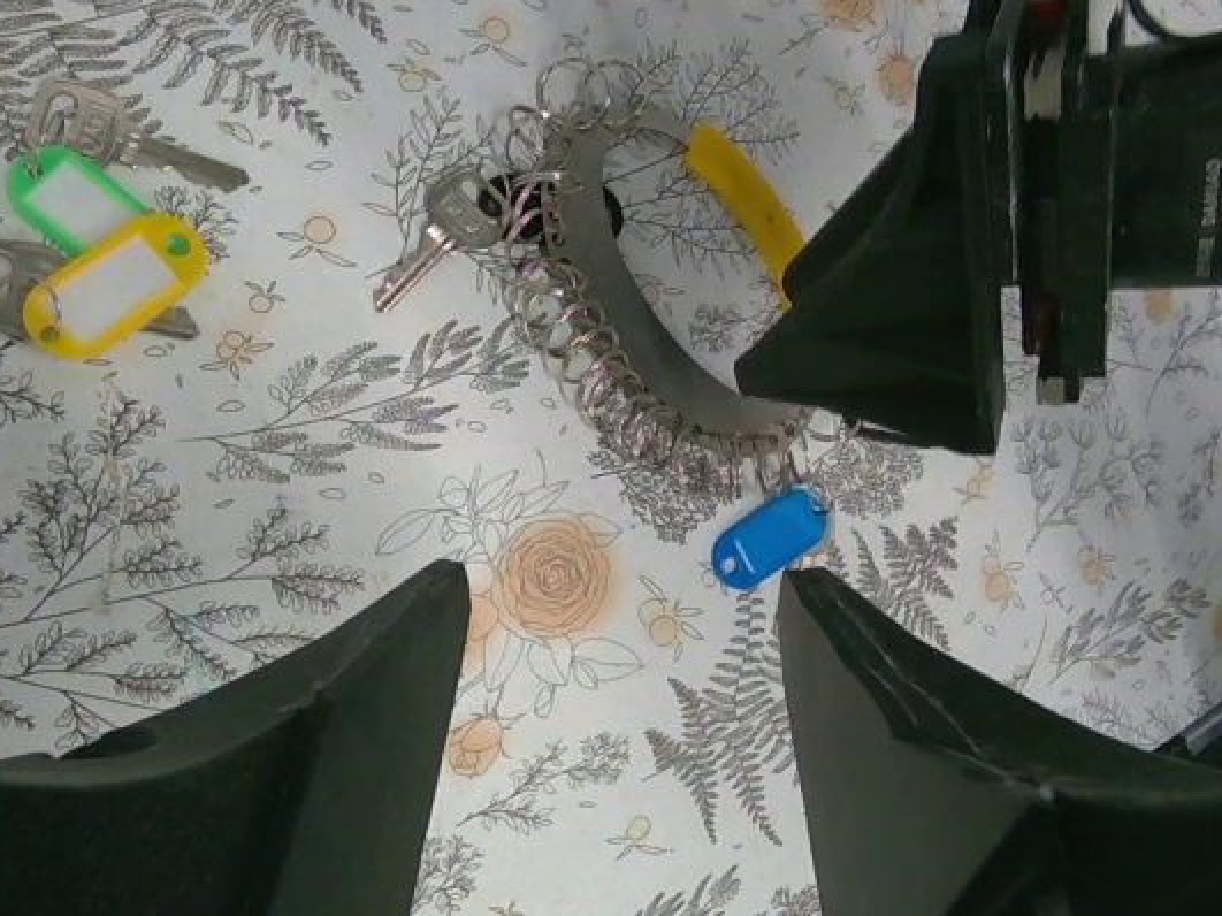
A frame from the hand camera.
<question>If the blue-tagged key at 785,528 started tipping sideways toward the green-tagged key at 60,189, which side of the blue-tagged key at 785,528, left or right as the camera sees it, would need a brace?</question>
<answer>left</answer>
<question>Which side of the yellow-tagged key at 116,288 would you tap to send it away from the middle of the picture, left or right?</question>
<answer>right</answer>
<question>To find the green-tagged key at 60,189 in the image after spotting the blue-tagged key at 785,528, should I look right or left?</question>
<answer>left</answer>
